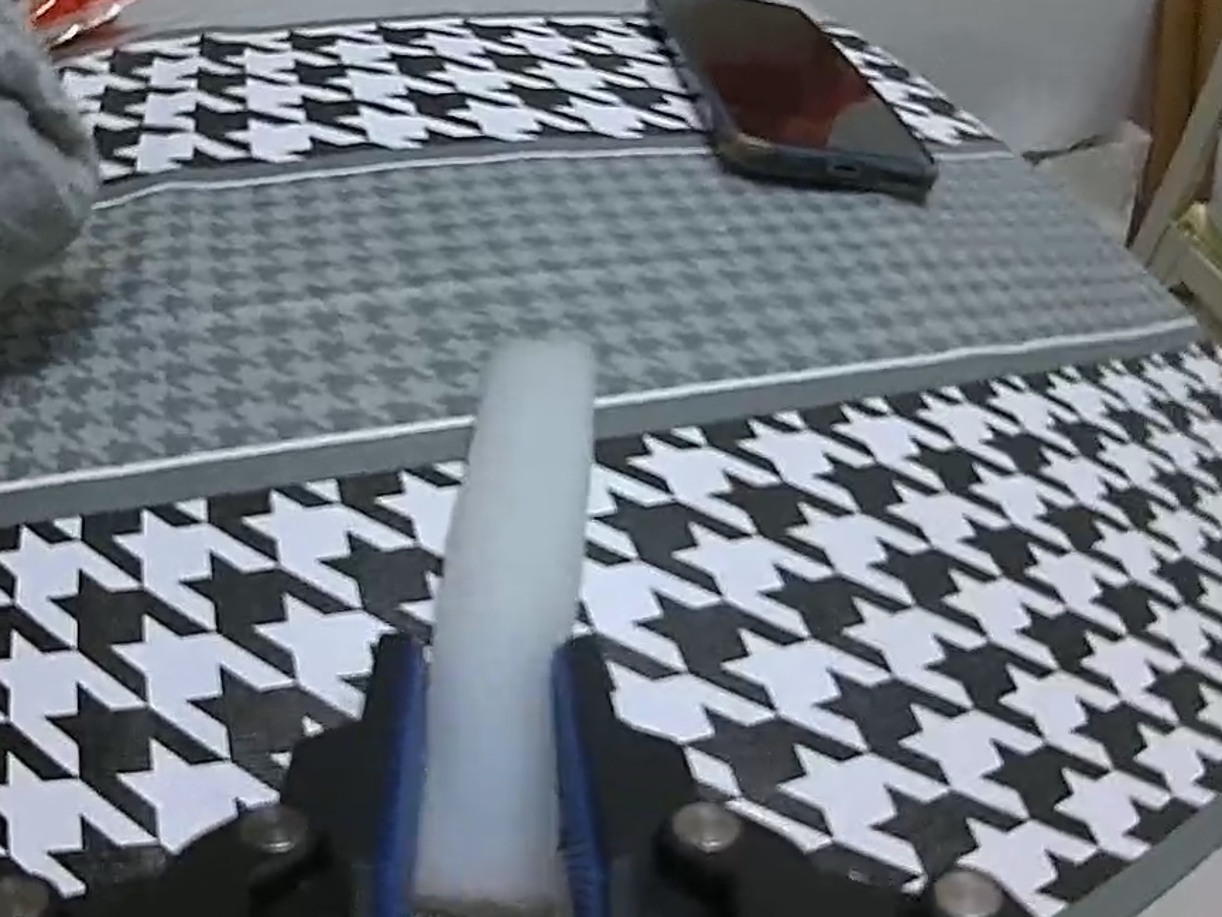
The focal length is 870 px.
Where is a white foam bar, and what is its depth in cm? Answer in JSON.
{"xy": [520, 522], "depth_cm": 14.4}
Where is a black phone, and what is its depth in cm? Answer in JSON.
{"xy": [786, 101], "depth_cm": 27.0}
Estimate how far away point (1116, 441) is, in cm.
18.2
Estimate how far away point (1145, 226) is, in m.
0.985
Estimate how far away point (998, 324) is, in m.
0.211
